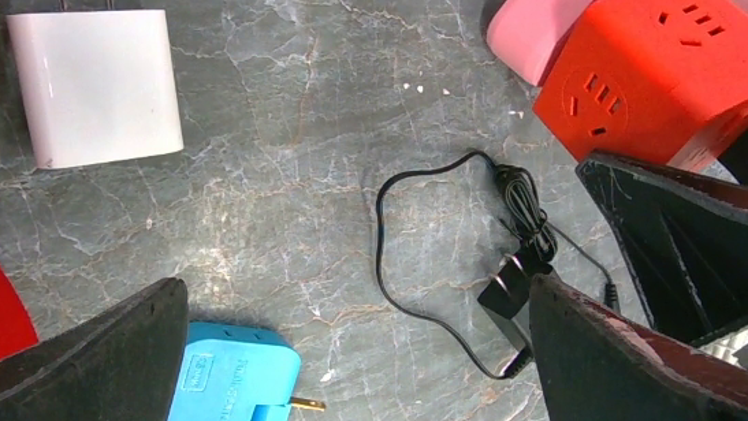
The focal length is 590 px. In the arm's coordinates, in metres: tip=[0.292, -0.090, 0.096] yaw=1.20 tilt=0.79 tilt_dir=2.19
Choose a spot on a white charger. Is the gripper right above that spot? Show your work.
White charger: at (95, 62)
Going straight down, the gripper lands at: (242, 215)
Gap right in the picture: about -0.050 m
Gap up in the picture: about 0.056 m
Picture right, in the arm's axes = (cos(yaw), sin(yaw)) = (cos(1.20), sin(1.20)) = (0.362, 0.932)
Picture up, in the arm's axes = (-sin(yaw), cos(yaw)) = (-0.932, 0.362)
Move = gap right * picture right + gap up * picture up = -0.050 * (0.362, 0.932) + 0.056 * (-0.932, 0.362) = (-0.070, -0.026) m
New position = tip + move = (0.292, -0.090) + (-0.070, -0.026) = (0.222, -0.116) m
Distance to move = sqrt((-0.070)^2 + (-0.026)^2) = 0.075 m
Lined up (within 0.02 m)? 0.075 >= 0.02, so no
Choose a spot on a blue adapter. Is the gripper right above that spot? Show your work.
Blue adapter: at (235, 401)
Going straight down, the gripper lands at: (242, 215)
Gap right in the picture: about -0.011 m
Gap up in the picture: about -0.069 m
Picture right, in the arm's axes = (cos(yaw), sin(yaw)) = (cos(1.20), sin(1.20)) = (0.362, 0.932)
Picture up, in the arm's axes = (-sin(yaw), cos(yaw)) = (-0.932, 0.362)
Move = gap right * picture right + gap up * picture up = -0.011 * (0.362, 0.932) + (-0.069) * (-0.932, 0.362) = (0.060, -0.035) m
New position = tip + move = (0.292, -0.090) + (0.060, -0.035) = (0.352, -0.125) m
Distance to move = sqrt(0.060^2 + (-0.035)^2) = 0.069 m
Lined up (within 0.02 m)? 0.069 >= 0.02, so no
